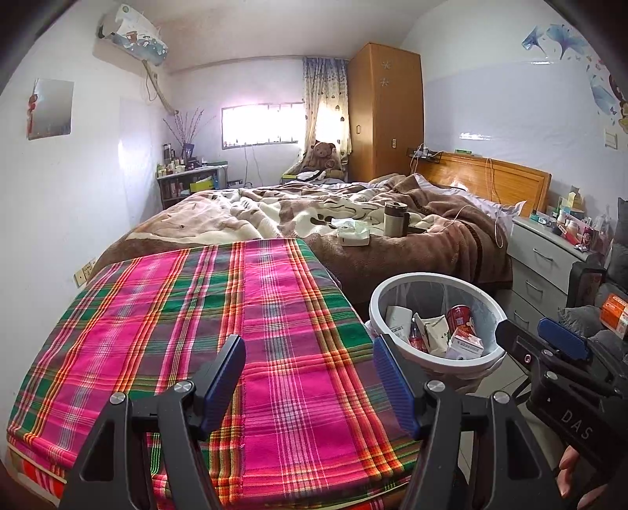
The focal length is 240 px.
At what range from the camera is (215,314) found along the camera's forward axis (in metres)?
0.336

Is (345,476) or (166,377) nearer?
(345,476)

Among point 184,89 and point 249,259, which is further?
point 184,89

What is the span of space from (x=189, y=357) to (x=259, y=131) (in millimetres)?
2772

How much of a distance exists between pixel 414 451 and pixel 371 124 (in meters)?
2.296

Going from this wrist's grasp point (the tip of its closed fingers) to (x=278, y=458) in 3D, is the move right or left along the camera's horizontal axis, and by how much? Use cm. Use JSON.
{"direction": "left", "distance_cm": 2.8}

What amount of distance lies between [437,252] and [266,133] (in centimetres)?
244.8

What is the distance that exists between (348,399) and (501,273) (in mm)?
956

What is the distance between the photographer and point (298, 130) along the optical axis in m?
2.419

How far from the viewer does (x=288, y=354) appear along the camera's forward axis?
0.891 feet

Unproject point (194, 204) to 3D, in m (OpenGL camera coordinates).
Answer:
(-0.649, 0.391, -1.182)

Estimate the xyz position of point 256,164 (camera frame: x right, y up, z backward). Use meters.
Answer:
(-0.635, 1.277, -2.528)

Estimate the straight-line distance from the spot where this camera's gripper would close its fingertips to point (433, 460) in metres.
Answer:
0.095

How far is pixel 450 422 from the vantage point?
0.176 feet

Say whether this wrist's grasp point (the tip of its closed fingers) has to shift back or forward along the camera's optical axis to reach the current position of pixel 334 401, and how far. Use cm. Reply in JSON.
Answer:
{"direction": "forward", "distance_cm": 8.0}

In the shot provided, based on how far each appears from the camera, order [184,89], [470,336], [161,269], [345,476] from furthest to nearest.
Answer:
[184,89] > [161,269] > [470,336] > [345,476]

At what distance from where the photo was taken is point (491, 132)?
3.541ft

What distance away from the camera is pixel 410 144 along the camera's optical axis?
190.0cm

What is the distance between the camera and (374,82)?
5.205 ft

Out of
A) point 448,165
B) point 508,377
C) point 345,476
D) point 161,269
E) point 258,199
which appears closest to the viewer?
point 345,476

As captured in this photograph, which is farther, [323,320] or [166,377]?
[323,320]

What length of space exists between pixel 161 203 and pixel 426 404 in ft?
8.998

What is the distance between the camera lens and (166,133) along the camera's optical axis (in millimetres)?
2011

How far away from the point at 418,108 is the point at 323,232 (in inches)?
77.22

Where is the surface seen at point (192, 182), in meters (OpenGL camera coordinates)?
(-1.289, 0.998, -2.233)

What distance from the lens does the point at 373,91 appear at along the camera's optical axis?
5.370ft

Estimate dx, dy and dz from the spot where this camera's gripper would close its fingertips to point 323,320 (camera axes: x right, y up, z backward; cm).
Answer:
(1.5, -2.6, -19.5)
